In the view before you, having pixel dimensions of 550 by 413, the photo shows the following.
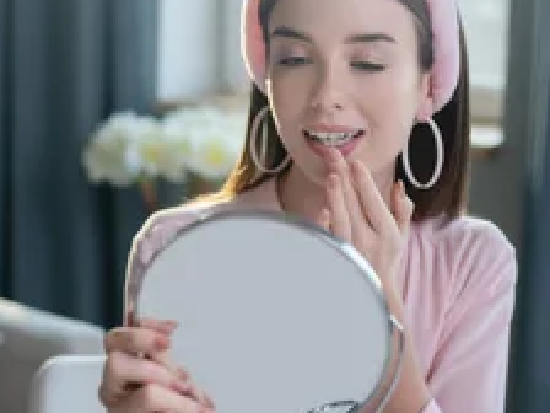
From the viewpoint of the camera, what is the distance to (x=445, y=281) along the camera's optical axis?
3.80 ft

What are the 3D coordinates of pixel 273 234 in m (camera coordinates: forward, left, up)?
(0.85, 0.00, -0.02)

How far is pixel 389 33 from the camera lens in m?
1.01

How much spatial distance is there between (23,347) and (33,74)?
131cm

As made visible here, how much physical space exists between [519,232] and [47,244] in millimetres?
1239

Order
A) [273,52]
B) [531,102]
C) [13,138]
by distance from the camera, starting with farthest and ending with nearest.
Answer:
1. [13,138]
2. [531,102]
3. [273,52]

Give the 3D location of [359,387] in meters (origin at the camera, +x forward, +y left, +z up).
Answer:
(0.87, -0.06, -0.12)

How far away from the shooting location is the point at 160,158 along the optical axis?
2.54 m

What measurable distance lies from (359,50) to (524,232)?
57.7 inches

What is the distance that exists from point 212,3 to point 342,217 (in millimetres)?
2418

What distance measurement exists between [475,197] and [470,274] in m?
1.53

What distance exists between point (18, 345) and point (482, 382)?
1079mm

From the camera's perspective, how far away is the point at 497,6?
9.25 ft

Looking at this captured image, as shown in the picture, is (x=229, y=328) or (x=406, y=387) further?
(x=406, y=387)

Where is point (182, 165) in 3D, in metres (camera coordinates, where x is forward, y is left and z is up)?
(2.54, 0.18, 0.08)

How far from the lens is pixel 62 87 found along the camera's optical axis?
126 inches

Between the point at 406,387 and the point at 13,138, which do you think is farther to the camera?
the point at 13,138

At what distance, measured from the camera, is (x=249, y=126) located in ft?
3.76

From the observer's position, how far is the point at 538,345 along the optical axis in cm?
235

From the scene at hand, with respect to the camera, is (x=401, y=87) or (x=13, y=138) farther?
(x=13, y=138)

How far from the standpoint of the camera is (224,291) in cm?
87

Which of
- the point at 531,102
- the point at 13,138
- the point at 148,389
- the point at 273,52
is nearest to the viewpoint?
the point at 148,389

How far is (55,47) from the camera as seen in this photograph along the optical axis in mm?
3203
